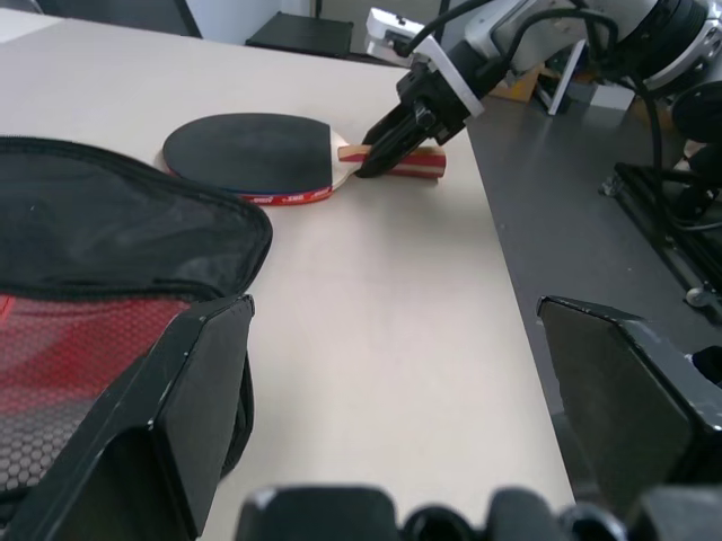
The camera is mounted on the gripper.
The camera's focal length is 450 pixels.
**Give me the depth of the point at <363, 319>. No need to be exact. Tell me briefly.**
It's roughly 272 mm from the lens.

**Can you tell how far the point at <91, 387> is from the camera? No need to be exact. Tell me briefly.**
I'd estimate 194 mm.

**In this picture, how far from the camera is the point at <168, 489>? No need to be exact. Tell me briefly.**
About 62 mm.

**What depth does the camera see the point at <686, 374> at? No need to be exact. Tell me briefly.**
Approximately 65 mm.

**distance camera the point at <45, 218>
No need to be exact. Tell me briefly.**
It's about 300 mm away.

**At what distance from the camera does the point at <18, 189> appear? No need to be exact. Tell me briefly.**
319 mm from the camera.

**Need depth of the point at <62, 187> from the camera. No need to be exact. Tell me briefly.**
About 328 mm from the camera.

